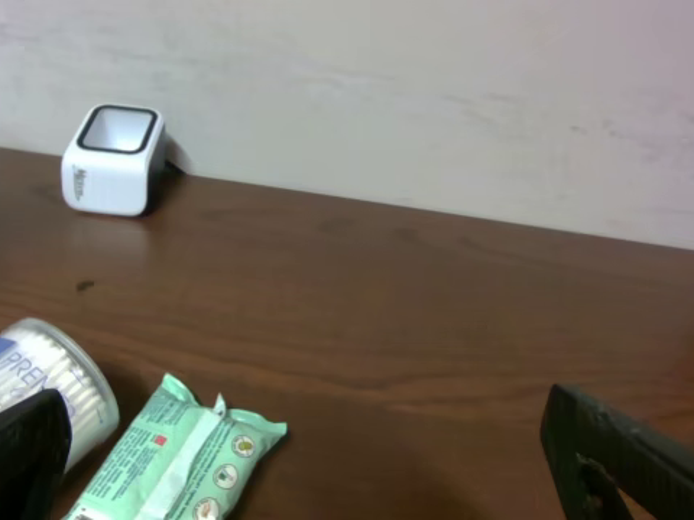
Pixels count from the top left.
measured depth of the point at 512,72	54.9 centimeters
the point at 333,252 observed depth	49.7 centimeters
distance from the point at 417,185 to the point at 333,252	18.1 centimeters
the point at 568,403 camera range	9.2 centimeters
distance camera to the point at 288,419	30.0 centimeters
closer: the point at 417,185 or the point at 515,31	the point at 515,31
